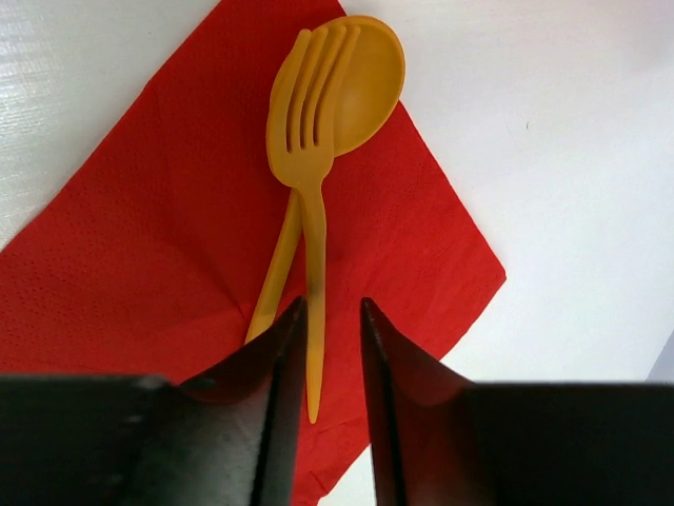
Input: Should the robot move its gripper left or right to get away from the red paper napkin seen at [137, 274]?
Options: right | left
Output: right
Input: the spot where the red paper napkin seen at [137, 274] is: what camera-relative move (left/right, up/down, forward/back) gets the tan fork seen at [300, 121] there?
Options: left: 0.051 m, up: 0.045 m and forward: 0.007 m | right: 0.051 m, up: 0.045 m and forward: 0.007 m | left: 0.051 m, down: 0.045 m and forward: 0.007 m | right: 0.051 m, down: 0.045 m and forward: 0.007 m
Output: left: 0.051 m, down: 0.045 m and forward: 0.007 m
